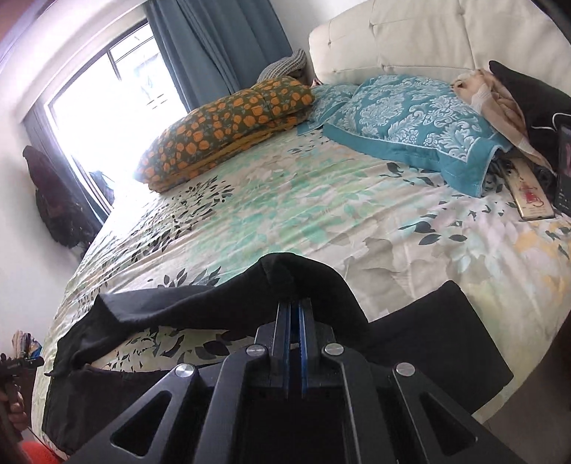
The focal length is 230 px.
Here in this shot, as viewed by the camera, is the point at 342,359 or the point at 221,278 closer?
the point at 342,359

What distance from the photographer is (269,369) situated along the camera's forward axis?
0.230 ft

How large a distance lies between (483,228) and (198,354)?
16.91 inches

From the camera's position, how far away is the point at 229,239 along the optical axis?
47.9 cm

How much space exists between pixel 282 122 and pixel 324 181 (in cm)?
67.1

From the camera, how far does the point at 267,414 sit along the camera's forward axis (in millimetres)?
158

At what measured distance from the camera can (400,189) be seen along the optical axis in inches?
14.81

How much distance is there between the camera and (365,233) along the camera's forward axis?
0.324m

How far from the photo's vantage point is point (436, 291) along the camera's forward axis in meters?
0.193

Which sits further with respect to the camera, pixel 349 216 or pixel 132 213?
pixel 132 213

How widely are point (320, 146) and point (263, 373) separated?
2.443ft

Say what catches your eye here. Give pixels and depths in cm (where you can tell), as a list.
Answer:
- sheet (289, 198): 51.3 cm
- orange-flowered folded quilt (223, 132): 94.6 cm
- phone (570, 173)
- black pant leg (289, 276)
- white headboard (419, 31)

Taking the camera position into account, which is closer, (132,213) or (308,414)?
(308,414)

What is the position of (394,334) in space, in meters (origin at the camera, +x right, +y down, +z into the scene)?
(0.101, 0.094, 0.179)

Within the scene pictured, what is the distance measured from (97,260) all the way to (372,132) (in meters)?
1.182

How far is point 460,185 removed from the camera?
30.6 cm

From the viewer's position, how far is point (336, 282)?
143mm

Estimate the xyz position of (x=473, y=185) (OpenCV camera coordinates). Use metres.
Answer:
(0.314, -0.084, 0.282)
